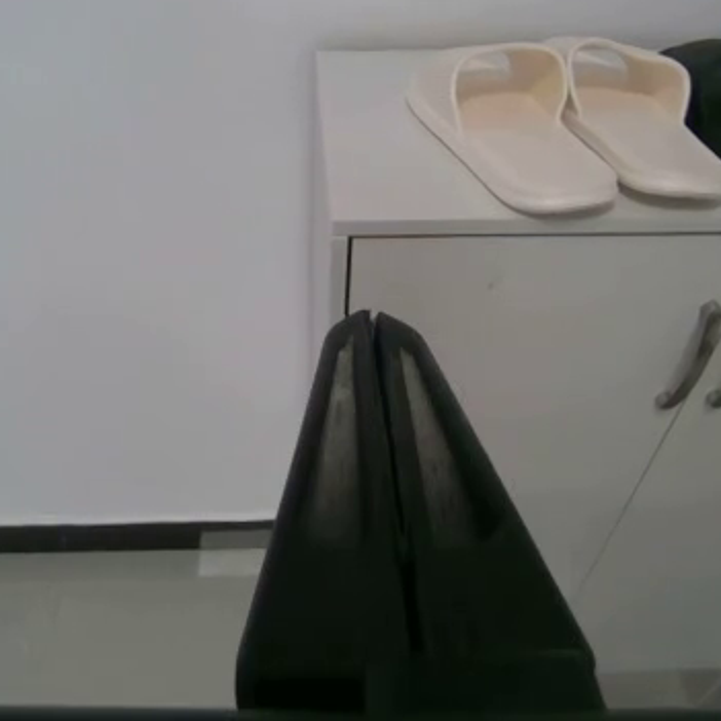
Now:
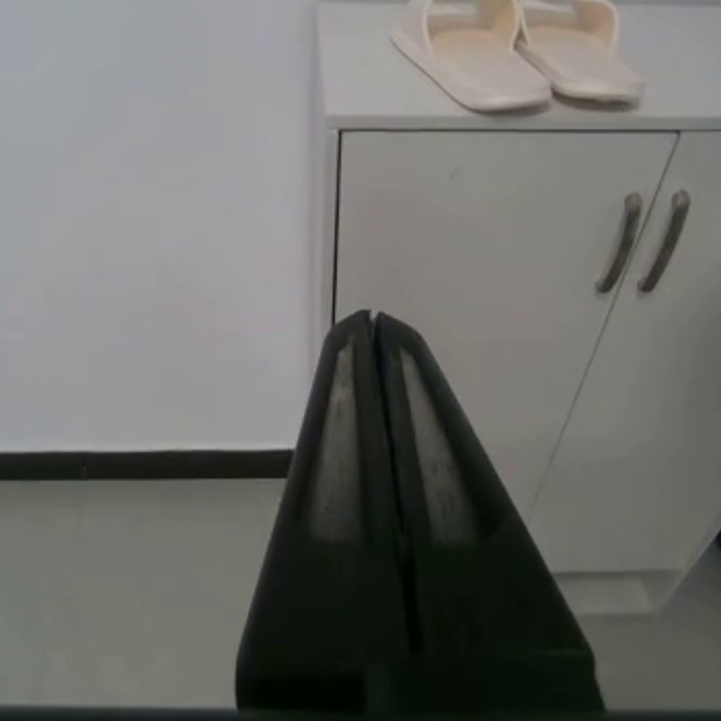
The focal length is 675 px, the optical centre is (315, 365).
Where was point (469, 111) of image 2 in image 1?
[515, 213]
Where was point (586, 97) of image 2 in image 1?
[662, 194]
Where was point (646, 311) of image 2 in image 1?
[714, 426]
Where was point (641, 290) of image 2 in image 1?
[712, 404]
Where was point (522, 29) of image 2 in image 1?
[571, 98]
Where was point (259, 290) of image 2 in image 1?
[253, 360]
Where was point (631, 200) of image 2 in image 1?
[709, 308]
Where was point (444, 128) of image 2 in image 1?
[483, 234]
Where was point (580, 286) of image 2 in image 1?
[639, 399]
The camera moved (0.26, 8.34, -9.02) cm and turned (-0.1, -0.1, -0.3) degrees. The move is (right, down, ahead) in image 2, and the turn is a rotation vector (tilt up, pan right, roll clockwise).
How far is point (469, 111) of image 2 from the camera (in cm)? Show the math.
Match in image 1: (515, 213)
Lens distortion: small
Corrected for the turn = (515, 213) rotated by (0.1, 0.1, 0.3) degrees = (517, 213)
Parallax in y = 213 - 111 = 102 px
Pixels from centre = 213 - 365 = -152 px
Depth = (focal length * move down - pixels from centre * move ahead) / parallax = (675 * 8.34 - (-152) * (-9.02)) / 102 = (5629.5 - 1371.04) / 102 = 4258.46 / 102 = 41.7 cm
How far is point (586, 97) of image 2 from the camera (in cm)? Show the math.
Match in image 1: (662, 194)
Lens distortion: small
Corrected for the turn = (662, 194) rotated by (0.1, 0.1, 0.3) degrees = (665, 194)
Parallax in y = 194 - 97 = 97 px
Pixels from centre = 194 - 365 = -171 px
Depth = (focal length * move down - pixels from centre * move ahead) / parallax = (675 * 8.34 - (-171) * (-9.02)) / 97 = (5629.5 - 1542.42) / 97 = 4087.08 / 97 = 42.1 cm
